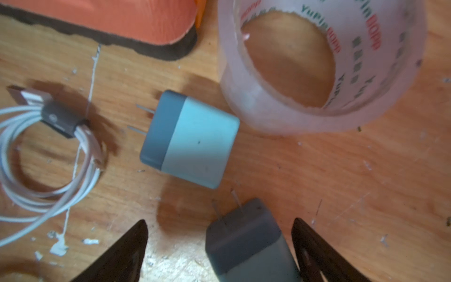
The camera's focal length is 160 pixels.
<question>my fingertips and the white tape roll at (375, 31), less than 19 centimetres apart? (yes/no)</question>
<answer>yes</answer>
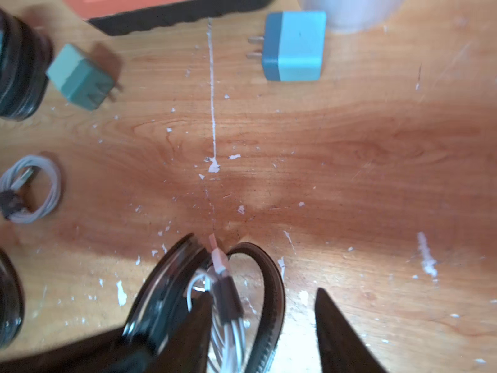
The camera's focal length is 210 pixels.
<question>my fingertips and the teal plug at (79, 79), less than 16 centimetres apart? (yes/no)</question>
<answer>no</answer>
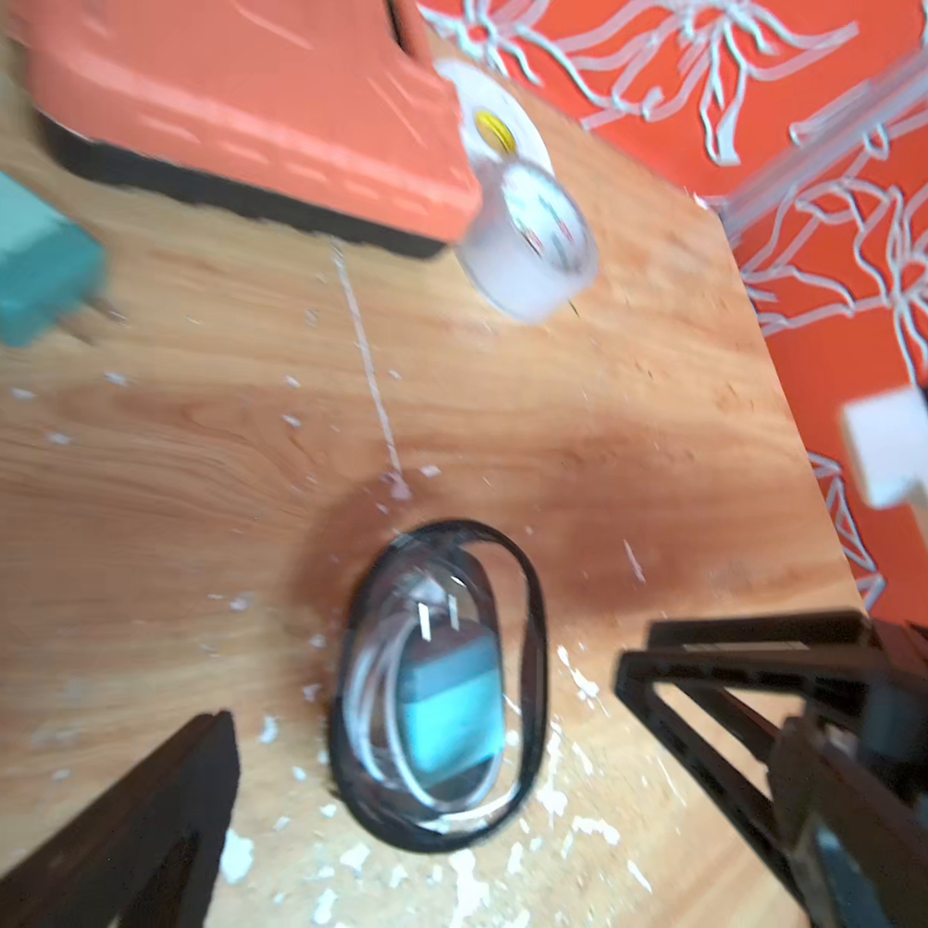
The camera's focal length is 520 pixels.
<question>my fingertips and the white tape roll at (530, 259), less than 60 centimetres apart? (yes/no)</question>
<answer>yes</answer>
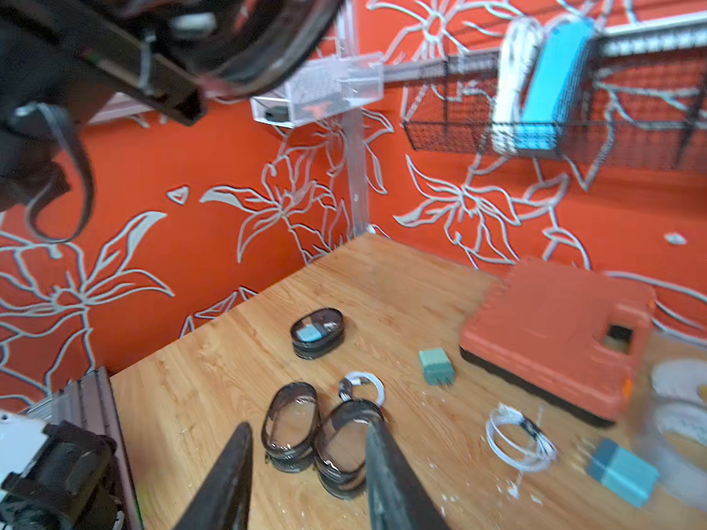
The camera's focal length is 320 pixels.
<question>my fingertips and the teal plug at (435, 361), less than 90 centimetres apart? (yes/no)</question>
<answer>yes</answer>
